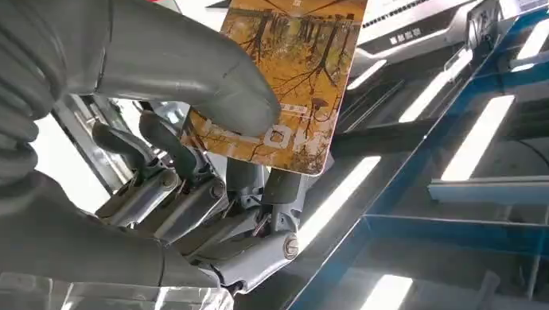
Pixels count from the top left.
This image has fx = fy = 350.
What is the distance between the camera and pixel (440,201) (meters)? 2.462 meters
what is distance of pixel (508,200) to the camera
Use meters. 2.139 meters
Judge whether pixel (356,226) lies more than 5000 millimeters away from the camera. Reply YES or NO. NO
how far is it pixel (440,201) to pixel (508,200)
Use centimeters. 42.4 centimeters
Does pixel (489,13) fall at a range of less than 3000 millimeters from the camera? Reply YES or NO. NO
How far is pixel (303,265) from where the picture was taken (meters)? 2.664 meters
